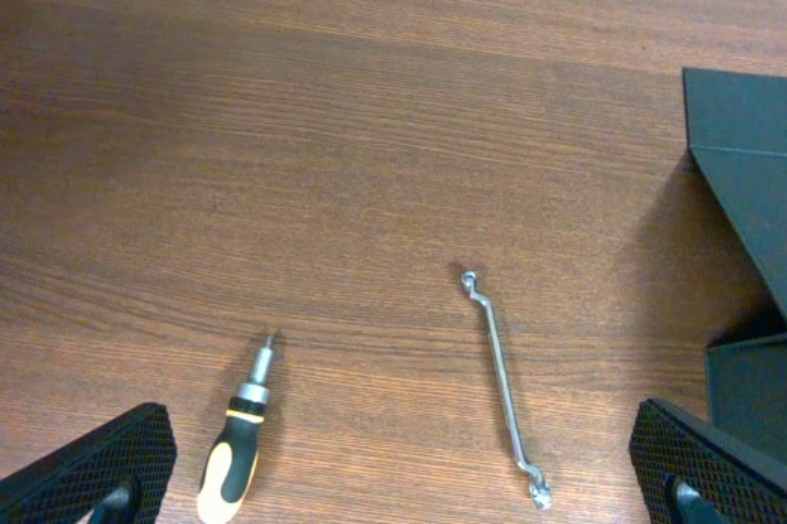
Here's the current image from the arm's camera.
> With this view, which vertical direction should the gripper go to line up with the thin silver wrench seen at (540,488)?
down
> The screwdriver seen at (233,455) stays put; if you carried the thin silver wrench seen at (540,488) there, would you move it right or left across the image?
left
